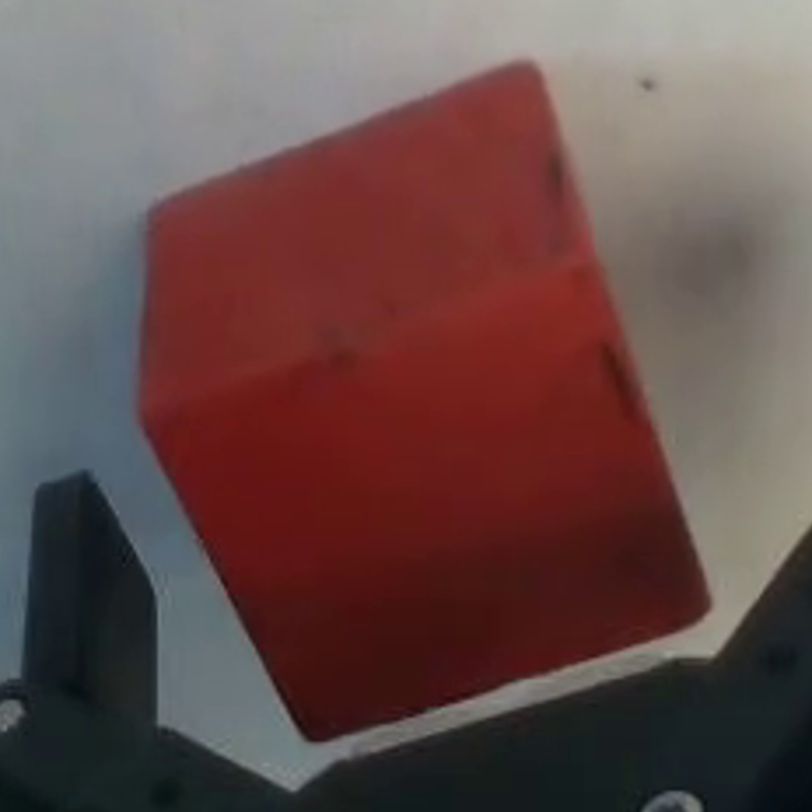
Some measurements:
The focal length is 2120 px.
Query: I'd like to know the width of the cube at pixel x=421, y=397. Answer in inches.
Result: approximately 1.9 inches
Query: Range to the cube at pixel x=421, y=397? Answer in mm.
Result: approximately 212 millimeters
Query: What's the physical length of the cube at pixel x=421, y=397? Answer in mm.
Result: approximately 67 millimeters
